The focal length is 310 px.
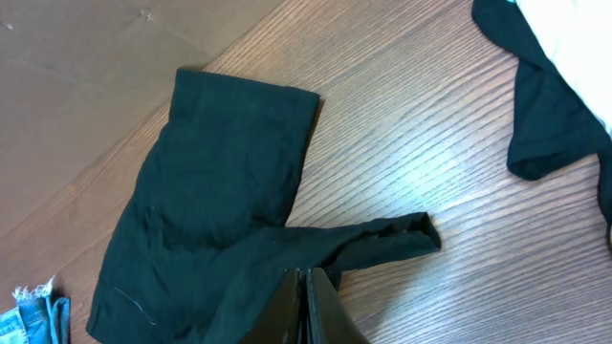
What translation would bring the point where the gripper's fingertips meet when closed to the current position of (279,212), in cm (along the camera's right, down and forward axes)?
(-3.2, 2.2, 32.7)

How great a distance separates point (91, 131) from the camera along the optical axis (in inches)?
21.86

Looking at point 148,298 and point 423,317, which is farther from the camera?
point 148,298

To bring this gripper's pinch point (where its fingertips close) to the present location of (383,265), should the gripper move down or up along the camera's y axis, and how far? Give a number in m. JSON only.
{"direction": "down", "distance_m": 0.074}

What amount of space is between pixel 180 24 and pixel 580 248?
0.534 m

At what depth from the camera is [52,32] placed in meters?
0.373

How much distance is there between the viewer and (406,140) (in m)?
0.364

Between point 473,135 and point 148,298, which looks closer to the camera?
point 473,135

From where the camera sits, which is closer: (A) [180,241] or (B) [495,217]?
(B) [495,217]

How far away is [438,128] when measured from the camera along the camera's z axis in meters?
0.350

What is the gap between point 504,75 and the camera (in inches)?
12.90

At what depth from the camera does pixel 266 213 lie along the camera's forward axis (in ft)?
1.404

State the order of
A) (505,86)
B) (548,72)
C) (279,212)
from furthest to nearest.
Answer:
(279,212), (505,86), (548,72)

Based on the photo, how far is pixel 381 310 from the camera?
351mm

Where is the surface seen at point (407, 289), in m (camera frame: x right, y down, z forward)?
(0.116, 0.131, 0.341)

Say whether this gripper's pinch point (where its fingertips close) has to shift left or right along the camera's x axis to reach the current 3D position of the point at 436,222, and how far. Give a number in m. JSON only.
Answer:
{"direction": "right", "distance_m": 0.146}

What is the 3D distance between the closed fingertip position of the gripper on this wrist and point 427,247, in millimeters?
273

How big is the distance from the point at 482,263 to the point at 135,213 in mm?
525

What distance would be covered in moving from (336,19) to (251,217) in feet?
0.983

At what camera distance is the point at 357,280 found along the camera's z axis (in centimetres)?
36.7

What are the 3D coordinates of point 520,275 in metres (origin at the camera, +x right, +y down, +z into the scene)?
(0.211, 0.102, 0.298)

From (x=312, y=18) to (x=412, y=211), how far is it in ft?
0.996

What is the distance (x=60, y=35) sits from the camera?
0.381 meters

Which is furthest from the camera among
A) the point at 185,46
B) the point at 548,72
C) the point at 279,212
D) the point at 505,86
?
the point at 185,46

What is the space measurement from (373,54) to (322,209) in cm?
20.9

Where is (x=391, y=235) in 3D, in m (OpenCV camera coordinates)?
(0.098, 0.072, 0.342)

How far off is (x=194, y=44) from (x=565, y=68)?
18.33 inches
